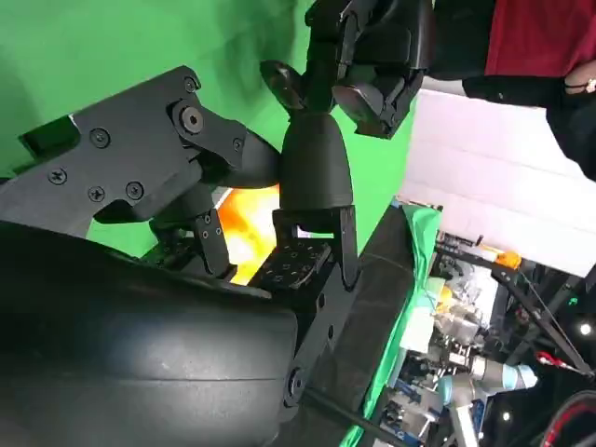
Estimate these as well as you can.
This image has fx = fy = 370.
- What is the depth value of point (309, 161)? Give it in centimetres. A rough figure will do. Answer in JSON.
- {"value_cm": 11}
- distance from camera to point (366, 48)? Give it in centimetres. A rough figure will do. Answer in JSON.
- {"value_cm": 23}
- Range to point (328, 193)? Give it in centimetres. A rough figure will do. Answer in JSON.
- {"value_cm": 11}
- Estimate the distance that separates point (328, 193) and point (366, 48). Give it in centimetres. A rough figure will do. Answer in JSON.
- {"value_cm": 16}
